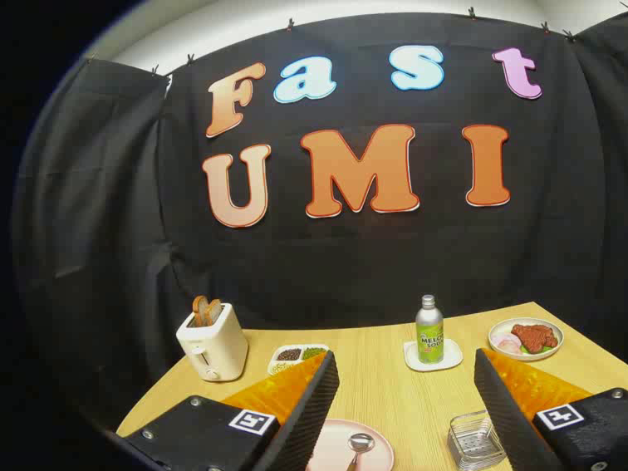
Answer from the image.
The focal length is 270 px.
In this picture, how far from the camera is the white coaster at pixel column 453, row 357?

507 millimetres.

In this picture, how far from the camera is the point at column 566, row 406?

41 millimetres.

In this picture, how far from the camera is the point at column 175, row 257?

1060 millimetres.

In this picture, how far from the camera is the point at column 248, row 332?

858 millimetres.

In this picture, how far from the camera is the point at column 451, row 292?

783 millimetres.

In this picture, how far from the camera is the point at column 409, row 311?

826 millimetres.

